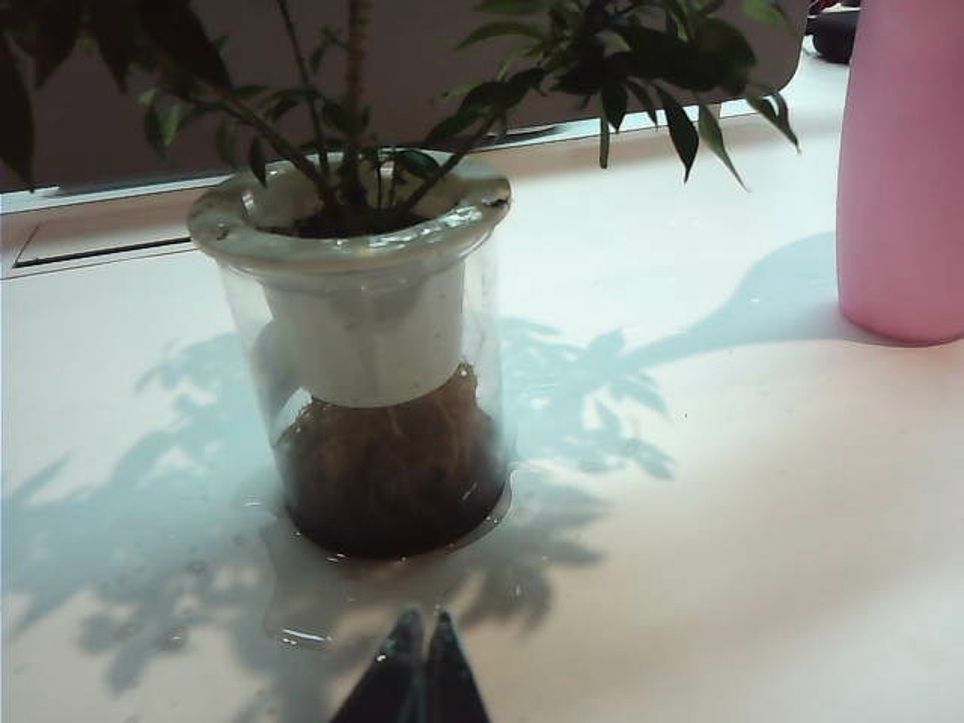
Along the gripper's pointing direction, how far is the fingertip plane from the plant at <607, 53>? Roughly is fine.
15 centimeters.
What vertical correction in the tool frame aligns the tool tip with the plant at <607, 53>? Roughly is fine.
Up: 6 centimeters.
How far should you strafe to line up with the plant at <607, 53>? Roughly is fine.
Right: 4 centimeters.
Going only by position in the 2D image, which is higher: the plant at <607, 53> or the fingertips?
The plant at <607, 53>.
